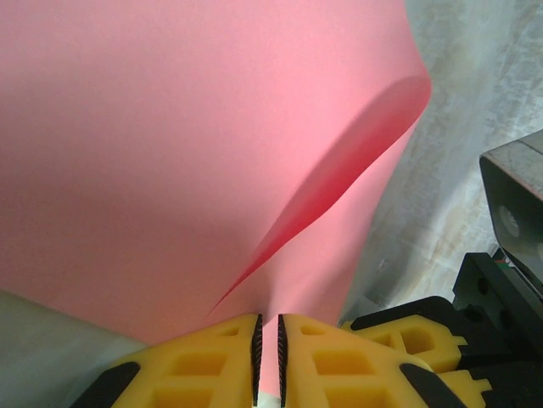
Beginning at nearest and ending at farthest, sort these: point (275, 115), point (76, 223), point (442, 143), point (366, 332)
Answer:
point (76, 223), point (275, 115), point (366, 332), point (442, 143)

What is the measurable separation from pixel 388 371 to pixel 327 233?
4.9 centimetres

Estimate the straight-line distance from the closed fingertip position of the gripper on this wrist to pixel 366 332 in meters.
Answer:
0.054

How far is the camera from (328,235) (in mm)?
106

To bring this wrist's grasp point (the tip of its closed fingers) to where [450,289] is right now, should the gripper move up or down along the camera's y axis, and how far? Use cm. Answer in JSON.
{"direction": "down", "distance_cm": 3.7}

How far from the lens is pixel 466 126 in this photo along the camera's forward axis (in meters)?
0.167

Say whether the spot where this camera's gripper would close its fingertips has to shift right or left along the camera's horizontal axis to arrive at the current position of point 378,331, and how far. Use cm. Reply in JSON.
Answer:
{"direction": "right", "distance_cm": 4.3}

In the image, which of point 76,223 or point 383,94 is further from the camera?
point 383,94

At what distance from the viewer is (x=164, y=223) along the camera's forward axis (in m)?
0.062

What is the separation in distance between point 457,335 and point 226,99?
11.3cm

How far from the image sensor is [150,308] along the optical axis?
67 mm

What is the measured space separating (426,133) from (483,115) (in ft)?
0.243

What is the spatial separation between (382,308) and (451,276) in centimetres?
13.7

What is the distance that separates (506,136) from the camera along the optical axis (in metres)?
0.236

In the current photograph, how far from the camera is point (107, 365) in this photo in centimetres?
6.4

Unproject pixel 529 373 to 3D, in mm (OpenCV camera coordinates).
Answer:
(79, 50, 99)

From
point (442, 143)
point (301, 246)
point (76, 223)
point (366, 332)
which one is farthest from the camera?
point (442, 143)

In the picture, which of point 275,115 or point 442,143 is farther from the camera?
point 442,143

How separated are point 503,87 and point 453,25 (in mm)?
100

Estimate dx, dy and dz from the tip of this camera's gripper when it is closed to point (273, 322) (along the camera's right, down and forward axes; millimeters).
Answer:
(2, 1, 7)

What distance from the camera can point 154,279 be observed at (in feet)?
0.213

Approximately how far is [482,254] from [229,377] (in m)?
0.128

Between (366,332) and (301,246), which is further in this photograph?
(366,332)

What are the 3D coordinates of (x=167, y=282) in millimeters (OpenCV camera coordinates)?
(-20, 15, 67)

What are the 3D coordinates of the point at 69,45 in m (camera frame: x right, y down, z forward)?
(-0.026, -0.021, 0.043)

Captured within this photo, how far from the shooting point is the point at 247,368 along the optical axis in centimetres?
6.4

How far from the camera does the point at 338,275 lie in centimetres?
12.1
